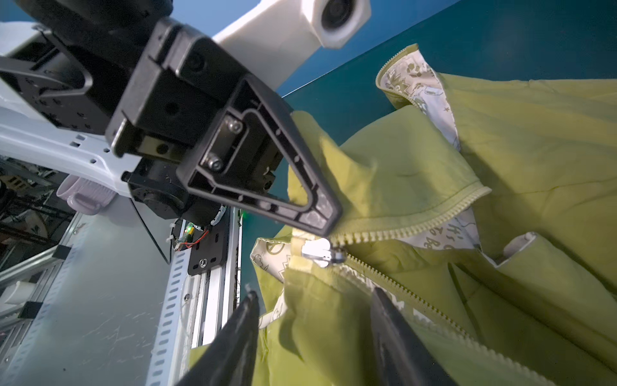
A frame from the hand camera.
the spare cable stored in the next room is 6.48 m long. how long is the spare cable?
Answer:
the spare cable is 6.48 m long.
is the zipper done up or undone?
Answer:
mostly undone
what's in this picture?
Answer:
a black robot gripper is reaching over an olive green garment with a zipper, laid out on a teal surface.
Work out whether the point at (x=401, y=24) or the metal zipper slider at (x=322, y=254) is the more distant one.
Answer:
the point at (x=401, y=24)
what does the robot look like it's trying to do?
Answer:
it seems to be working the zipper on a piece of clothing.
